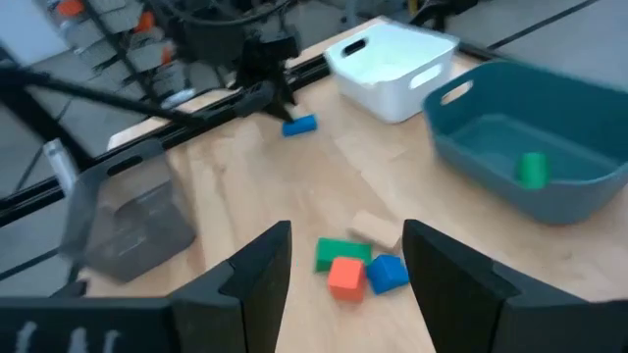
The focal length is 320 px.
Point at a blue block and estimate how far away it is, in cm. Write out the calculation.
Position in the image: (390, 273)
Endpoints: (380, 255), (392, 289)
Size in pixels = √((392 − 380)² + (289 − 255)²) = 36 px
True size ≈ 3.4 cm
Depth = focal length × true size / size in pixels = 320 × 3.4 / 36 = 30.2 cm
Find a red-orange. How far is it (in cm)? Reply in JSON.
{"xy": [345, 277], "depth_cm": 30.4}
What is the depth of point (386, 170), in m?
0.43
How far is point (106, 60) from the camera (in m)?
2.32
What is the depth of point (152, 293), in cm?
38.9
